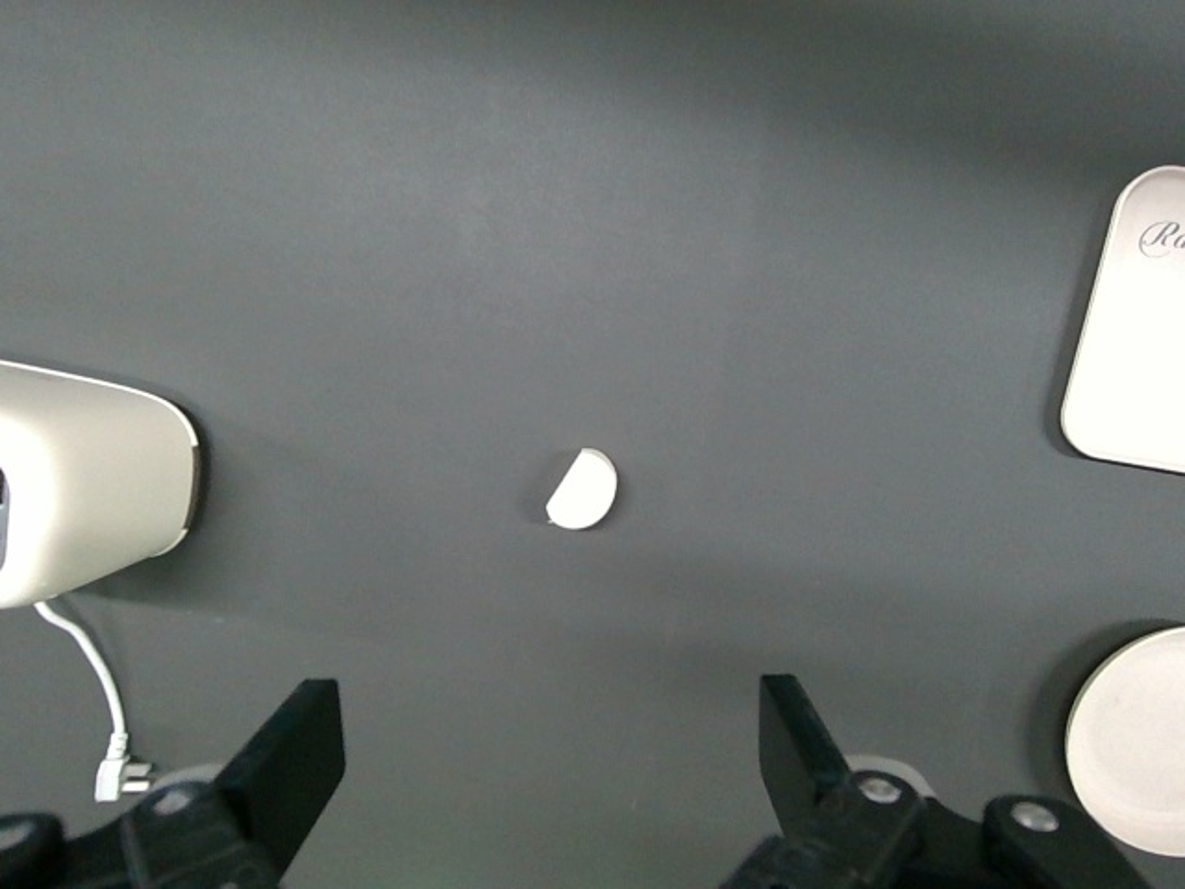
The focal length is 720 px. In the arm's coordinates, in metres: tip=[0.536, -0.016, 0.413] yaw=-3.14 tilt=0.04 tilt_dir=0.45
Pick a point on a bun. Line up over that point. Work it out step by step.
Bun: at (582, 493)
Spot straight below the gripper: (605, 478)
Error right in the image: about -0.018 m
Error up in the image: about -0.011 m
Image right, in the arm's axes = (cos(yaw), sin(yaw)) = (cos(-3.14), sin(-3.14)) = (-1.000, -0.002)
Image up, in the arm's axes = (-sin(yaw), cos(yaw)) = (0.002, -1.000)
Move = error right * image right + error up * image up = -0.018 * (-1.000, -0.002) + (-0.011) * (0.002, -1.000) = (0.018, 0.011) m
New position = tip + move = (0.536, -0.016) + (0.018, 0.011) = (0.554, -0.005) m
Length of the move = sqrt(0.018^2 + 0.011^2) = 0.021 m
Lined up already (within 0.02 m)? 0.021 >= 0.02, so no
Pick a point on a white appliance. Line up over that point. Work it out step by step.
White appliance: at (84, 482)
Spot straight below the gripper: (605, 478)
Error right in the image: about -0.328 m
Error up in the image: about 0.018 m
Image right, in the arm's axes = (cos(yaw), sin(yaw)) = (cos(-3.14), sin(-3.14)) = (-1.000, -0.002)
Image up, in the arm's axes = (-sin(yaw), cos(yaw)) = (0.002, -1.000)
Move = error right * image right + error up * image up = -0.328 * (-1.000, -0.002) + 0.018 * (0.002, -1.000) = (0.328, -0.017) m
New position = tip + move = (0.536, -0.016) + (0.328, -0.017) = (0.864, -0.033) m
Length of the move = sqrt(0.328^2 + (-0.017)^2) = 0.328 m
Lined up already (within 0.02 m)? 0.328 >= 0.02, so no
